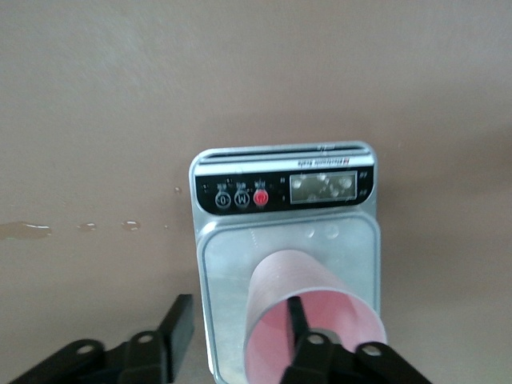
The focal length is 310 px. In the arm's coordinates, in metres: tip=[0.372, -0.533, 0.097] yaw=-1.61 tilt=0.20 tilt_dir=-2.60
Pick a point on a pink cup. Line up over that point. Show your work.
Pink cup: pixel (286, 274)
Going straight down, the gripper lands at: (233, 253)
Error right in the picture ≈ 0.031 m
Error up in the picture ≈ 0.008 m (as if seen from straight overhead; perspective puts the point's pixel below the landing spot)
Picture right, in the arm's axes = (cos(yaw), sin(yaw)) = (cos(-1.61), sin(-1.61)) = (-0.039, -0.999)
Picture up, in the arm's axes = (-sin(yaw), cos(yaw)) = (0.999, -0.039)
Move = error right × picture right + error up × picture up = 0.031 × (-0.039, -0.999) + 0.008 × (0.999, -0.039) = (0.007, -0.031) m
New position = tip + move = (0.372, -0.533) + (0.007, -0.031) = (0.379, -0.564) m
Length of the move = √(0.007² + (-0.031)²) = 0.032 m
Lined up already (within 0.02 m)? 0.032 ≥ 0.02, so no
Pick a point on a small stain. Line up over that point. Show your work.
Small stain: pixel (130, 224)
Going straight down, the gripper lands at: (233, 253)
Error right in the picture ≈ -0.084 m
Error up in the picture ≈ 0.016 m
Picture right, in the arm's axes = (cos(yaw), sin(yaw)) = (cos(-1.61), sin(-1.61)) = (-0.039, -0.999)
Picture up, in the arm's axes = (-sin(yaw), cos(yaw)) = (0.999, -0.039)
Move = error right × picture right + error up × picture up = -0.084 × (-0.039, -0.999) + 0.016 × (0.999, -0.039) = (0.019, 0.083) m
New position = tip + move = (0.372, -0.533) + (0.019, 0.083) = (0.391, -0.450) m
Length of the move = √(0.019² + 0.083²) = 0.085 m
Lined up already (within 0.02 m)? 0.085 ≥ 0.02, so no
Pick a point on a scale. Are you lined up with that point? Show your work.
Scale: pixel (305, 198)
Going straight down, the gripper lands at: (233, 253)
Error right in the picture ≈ 0.059 m
Error up in the picture ≈ 0.037 m
Picture right, in the arm's axes = (cos(yaw), sin(yaw)) = (cos(-1.61), sin(-1.61)) = (-0.039, -0.999)
Picture up, in the arm's axes = (-sin(yaw), cos(yaw)) = (0.999, -0.039)
Move = error right × picture right + error up × picture up = 0.059 × (-0.039, -0.999) + 0.037 × (0.999, -0.039) = (0.035, -0.060) m
New position = tip + move = (0.372, -0.533) + (0.035, -0.060) = (0.407, -0.593) m
Length of the move = √(0.035² + (-0.060)²) = 0.069 m
Lined up (within 0.02 m)? 0.069 ≥ 0.02, so no
